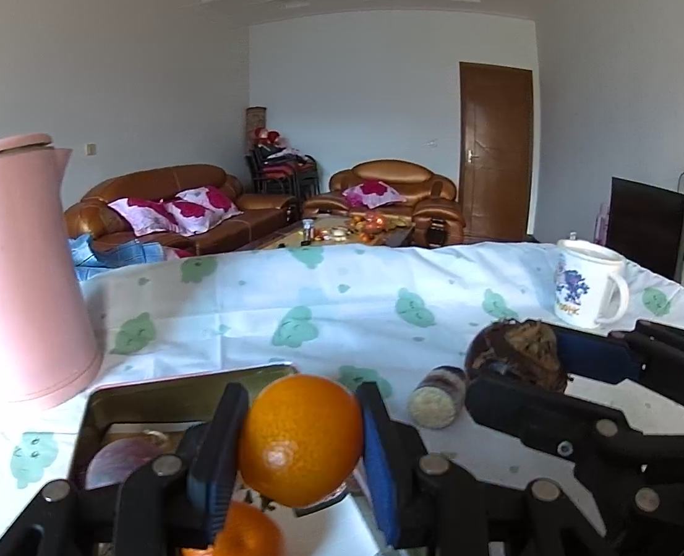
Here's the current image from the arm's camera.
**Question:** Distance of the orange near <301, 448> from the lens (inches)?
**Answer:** The camera is 3.4 inches from the orange near <301, 448>.

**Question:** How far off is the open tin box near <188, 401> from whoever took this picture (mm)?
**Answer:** It's about 240 millimeters away.

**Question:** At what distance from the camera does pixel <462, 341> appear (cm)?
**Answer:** That's 38.6 centimeters.

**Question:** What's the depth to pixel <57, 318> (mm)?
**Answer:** About 251 millimeters.

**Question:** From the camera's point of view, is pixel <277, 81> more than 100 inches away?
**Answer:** yes

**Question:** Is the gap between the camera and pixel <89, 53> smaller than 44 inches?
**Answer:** no

